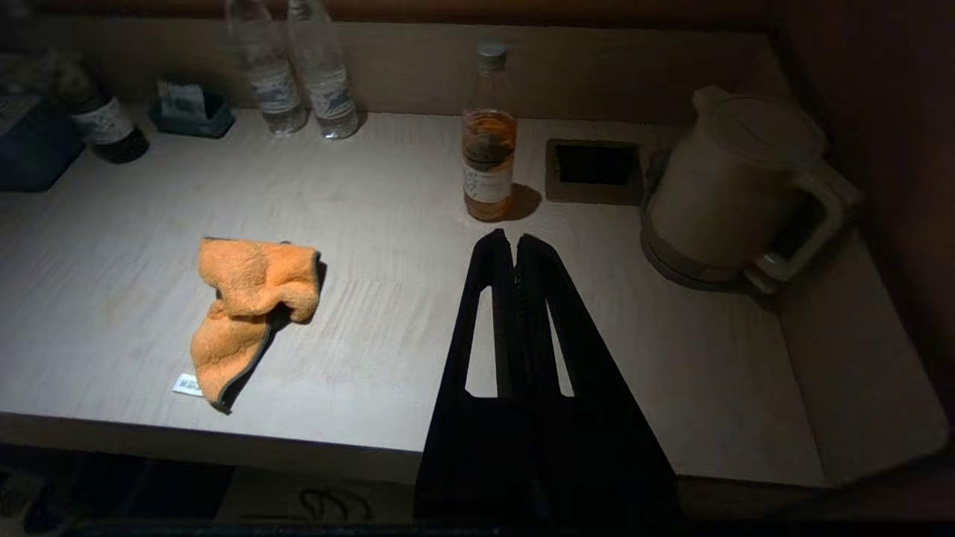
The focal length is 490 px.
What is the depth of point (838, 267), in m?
0.45
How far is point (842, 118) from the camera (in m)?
0.48
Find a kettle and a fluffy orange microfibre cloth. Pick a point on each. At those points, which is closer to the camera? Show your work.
Kettle: pixel (747, 168), depth ~ 44.4 cm
Fluffy orange microfibre cloth: pixel (260, 274), depth ~ 55.6 cm
Comparison: 44.4 < 55.6
Closer to the camera: kettle
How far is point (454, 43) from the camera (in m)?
0.69
